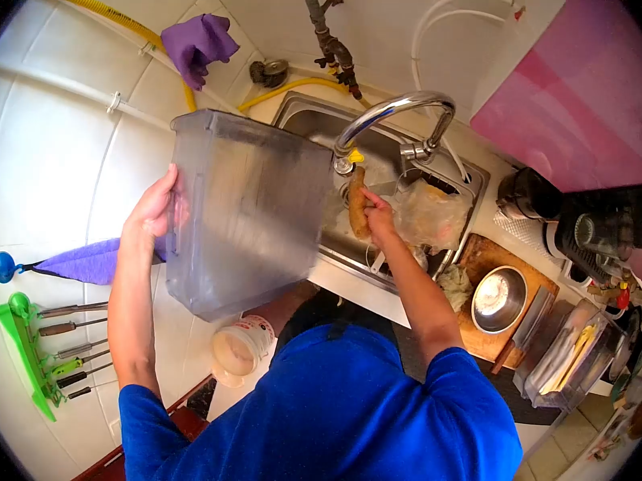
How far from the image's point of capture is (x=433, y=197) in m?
0.56

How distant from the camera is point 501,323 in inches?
20.93

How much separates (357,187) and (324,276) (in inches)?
10.16

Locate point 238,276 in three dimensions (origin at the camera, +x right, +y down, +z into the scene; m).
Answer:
(-0.196, 0.086, 0.556)

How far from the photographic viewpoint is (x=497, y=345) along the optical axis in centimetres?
55.5

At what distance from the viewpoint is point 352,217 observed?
581 millimetres

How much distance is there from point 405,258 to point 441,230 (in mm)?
148

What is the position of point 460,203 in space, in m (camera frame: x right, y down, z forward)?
(0.363, -0.095, 0.560)

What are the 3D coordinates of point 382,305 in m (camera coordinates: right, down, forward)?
(0.173, 0.184, 0.659)

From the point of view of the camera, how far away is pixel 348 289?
0.67 m

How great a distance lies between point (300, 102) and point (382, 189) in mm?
448

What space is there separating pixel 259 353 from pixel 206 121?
49.92 inches

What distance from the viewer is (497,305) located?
561 millimetres

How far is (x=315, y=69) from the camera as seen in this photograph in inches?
25.26

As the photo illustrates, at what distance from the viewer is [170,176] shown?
1.114 feet

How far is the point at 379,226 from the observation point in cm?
52.8
